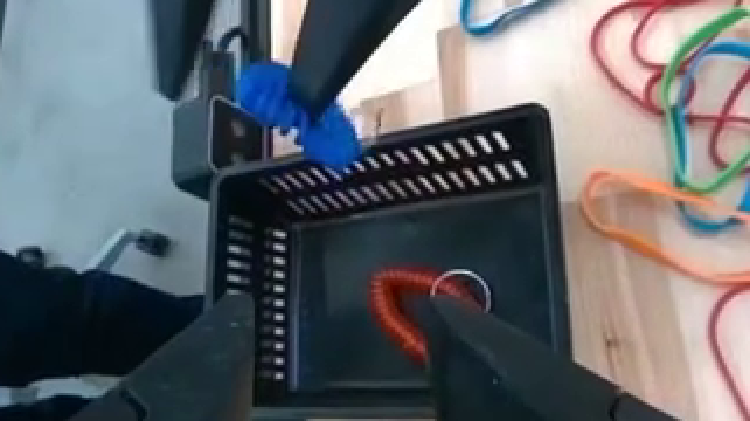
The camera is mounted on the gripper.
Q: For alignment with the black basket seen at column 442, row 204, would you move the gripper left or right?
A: right
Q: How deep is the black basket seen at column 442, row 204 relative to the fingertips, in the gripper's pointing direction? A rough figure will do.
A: roughly 0.23 m
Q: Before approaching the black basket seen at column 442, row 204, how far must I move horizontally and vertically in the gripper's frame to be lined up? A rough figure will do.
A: right by 0.07 m, then down by 0.07 m
